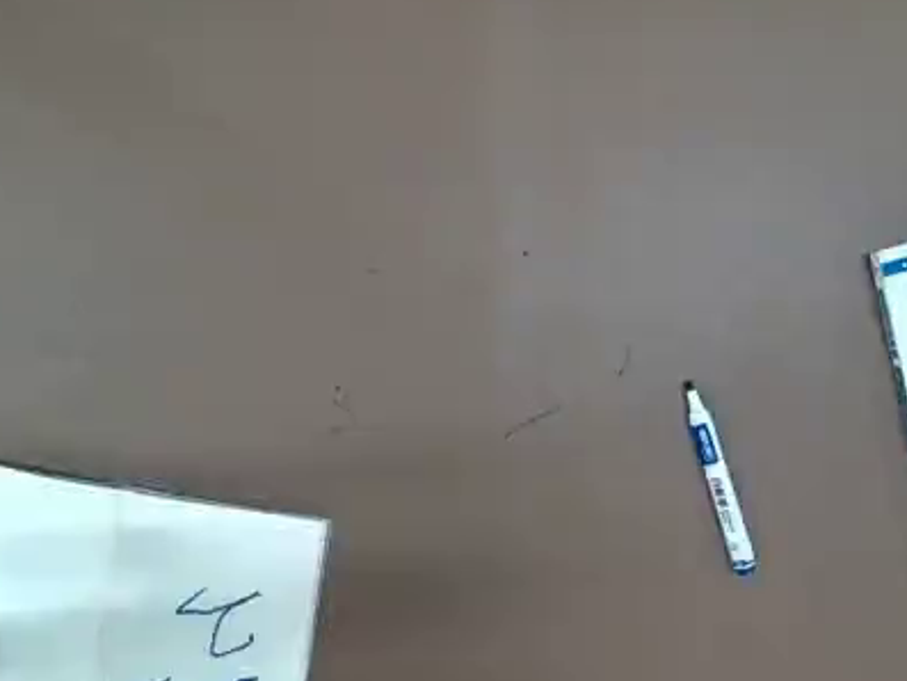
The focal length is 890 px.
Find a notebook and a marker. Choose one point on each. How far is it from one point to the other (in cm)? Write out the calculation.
Notebook: pixel (108, 620), depth ~ 59.6 cm
Marker: pixel (697, 417), depth ~ 59.4 cm
Difference in the image plane ~ 42.2 cm
Depth difference = 59.6 - 59.4 = 0.2 cm
Total distance = sqrt(difference in the image plane**2 + depth difference**2) = sqrt(42.2**2 + 0.2**2) = 42.2 cm
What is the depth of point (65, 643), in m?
0.597
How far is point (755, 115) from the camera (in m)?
0.587
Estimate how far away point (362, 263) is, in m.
0.590
